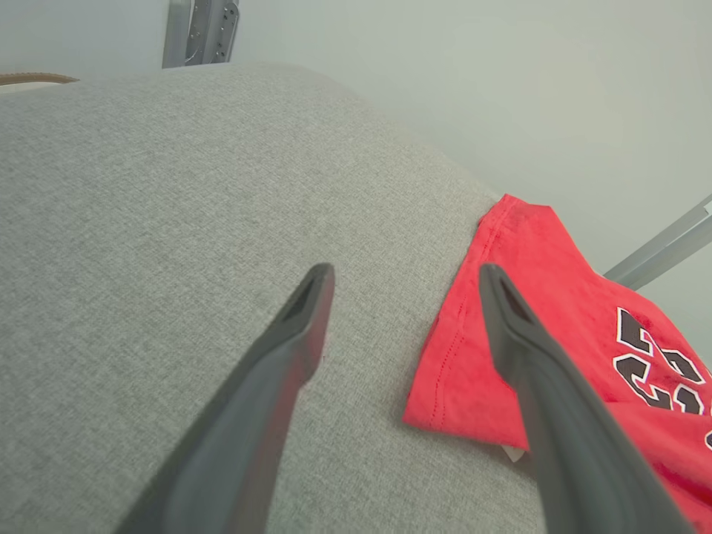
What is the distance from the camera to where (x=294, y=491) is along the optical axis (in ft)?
0.48

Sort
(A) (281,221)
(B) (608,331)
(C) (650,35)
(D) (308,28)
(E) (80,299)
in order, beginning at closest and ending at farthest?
1. (E) (80,299)
2. (A) (281,221)
3. (B) (608,331)
4. (C) (650,35)
5. (D) (308,28)

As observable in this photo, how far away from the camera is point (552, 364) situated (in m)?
0.07

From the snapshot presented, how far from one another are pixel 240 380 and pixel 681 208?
0.80m

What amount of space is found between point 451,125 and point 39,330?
697 millimetres

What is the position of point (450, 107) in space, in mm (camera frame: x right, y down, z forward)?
(183, -310, 678)

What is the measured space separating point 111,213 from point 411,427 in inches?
7.13

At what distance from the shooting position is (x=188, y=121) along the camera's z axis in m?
0.26

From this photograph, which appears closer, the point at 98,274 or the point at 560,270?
the point at 98,274

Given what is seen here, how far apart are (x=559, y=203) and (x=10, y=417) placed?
772 mm

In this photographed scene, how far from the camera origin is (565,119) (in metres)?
0.60

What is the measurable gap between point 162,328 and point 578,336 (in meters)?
0.26

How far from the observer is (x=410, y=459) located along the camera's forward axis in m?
0.17

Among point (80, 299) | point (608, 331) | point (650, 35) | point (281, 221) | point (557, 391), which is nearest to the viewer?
point (557, 391)

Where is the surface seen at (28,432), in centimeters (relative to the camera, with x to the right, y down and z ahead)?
(-11.3, 5.7, 13.2)

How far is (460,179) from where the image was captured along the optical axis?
0.39 metres

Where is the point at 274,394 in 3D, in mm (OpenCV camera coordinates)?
(-15, 24, 71)

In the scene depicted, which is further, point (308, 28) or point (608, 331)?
point (308, 28)

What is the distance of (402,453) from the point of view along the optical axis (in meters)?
0.17

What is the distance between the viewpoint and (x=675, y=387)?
0.826ft

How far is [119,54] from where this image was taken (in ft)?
1.98

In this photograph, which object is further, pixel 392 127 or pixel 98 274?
pixel 392 127

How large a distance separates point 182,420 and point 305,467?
0.05m
